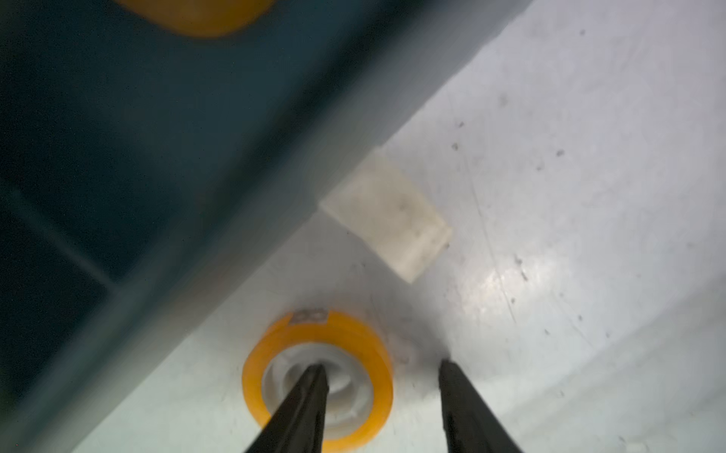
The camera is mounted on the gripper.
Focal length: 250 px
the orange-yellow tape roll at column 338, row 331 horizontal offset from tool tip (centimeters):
left 1
